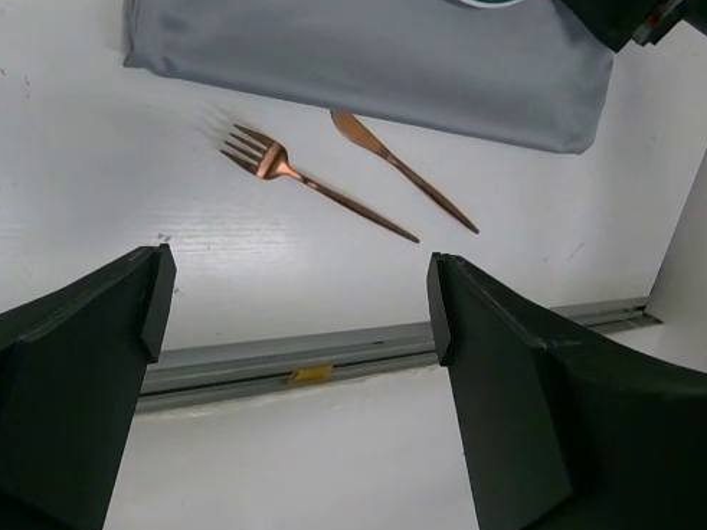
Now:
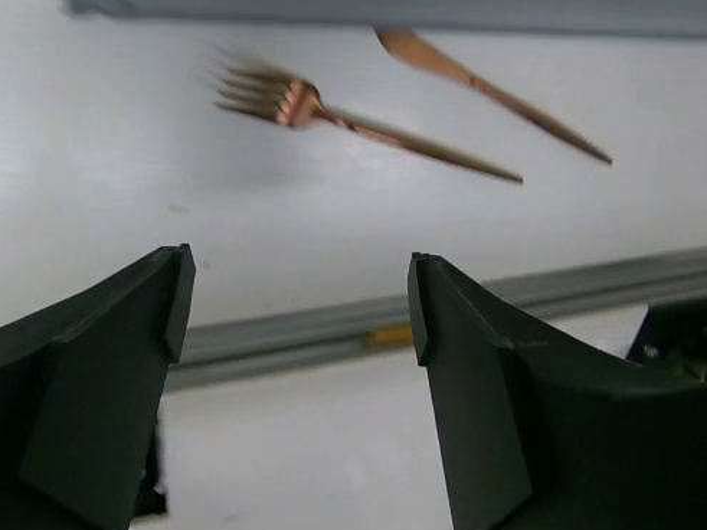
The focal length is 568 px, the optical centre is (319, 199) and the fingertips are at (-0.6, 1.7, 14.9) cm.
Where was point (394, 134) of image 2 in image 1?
[335, 192]
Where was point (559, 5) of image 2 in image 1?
[448, 111]
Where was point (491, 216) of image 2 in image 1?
[395, 269]
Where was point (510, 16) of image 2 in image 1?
[417, 113]
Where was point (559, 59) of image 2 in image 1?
[445, 150]
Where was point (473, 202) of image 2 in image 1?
[383, 255]
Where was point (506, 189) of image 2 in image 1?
[407, 246]
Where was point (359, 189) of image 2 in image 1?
[304, 235]
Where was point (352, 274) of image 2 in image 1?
[289, 312]
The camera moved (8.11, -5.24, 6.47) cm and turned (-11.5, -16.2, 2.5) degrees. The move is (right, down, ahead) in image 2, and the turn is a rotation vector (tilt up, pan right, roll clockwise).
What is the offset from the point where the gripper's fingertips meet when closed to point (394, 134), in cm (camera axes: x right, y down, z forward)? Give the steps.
Same point in image 1: (335, 192)
Lens distortion: small
With the camera's turn undone = (335, 192) rotated by (11.5, 16.2, -2.5) degrees = (501, 68)
Parallax in x = 501 − 394 = 107 px
Pixels from centre = 501 − 319 = 182 px
Depth = (focal length × move right − pixels from centre × move ahead) ÷ parallax = (568 × 8.11 − 182 × 6.47) ÷ 107 = (4606.48 − 1177.54) ÷ 107 = 3428.94 ÷ 107 = 32.0 cm
Right of the camera = (x − centre x) × depth ÷ focal length = (394 − 319) × 32.0 ÷ 568 = 4.2 cm
Down from the camera = (y − centre y) × depth ÷ focal length = (134 − 199) × 32.0 ÷ 568 = -3.7 cm
From the fingertips = (right, down, depth) − fingertips = (4.2, -3.7, 32.0) − (-0.6, 1.7, 14.9) = (4.8, -5.4, 17.1) cm
Is that point where the fingertips would close? no
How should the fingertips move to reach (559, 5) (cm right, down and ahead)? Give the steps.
Same point in image 1: (448, 111)
Lens distortion: small
With the camera's turn undone = (448, 111) rotated by (11.5, 16.2, -2.5) degrees = (641, -41)
Parallax in x = 641 − 559 = 82 px
Pixels from centre = 641 − 319 = 322 px
Depth = (focal length × move right − pixels from centre × move ahead) ÷ parallax = (568 × 8.11 − 322 × 6.47) ÷ 82 = (4606.48 − 2083.34) ÷ 82 = 2523.14 ÷ 82 = 30.8 cm
Right of the camera ≈ 13.2 cm
Down from the camera ≈ -10.7 cm
From the fingertips = (right, down, depth) − fingertips = (13.2, -10.7, 30.8) − (-0.6, 1.7, 14.9) = (13.8, -12.4, 15.9) cm
Is that point where the fingertips would close? no
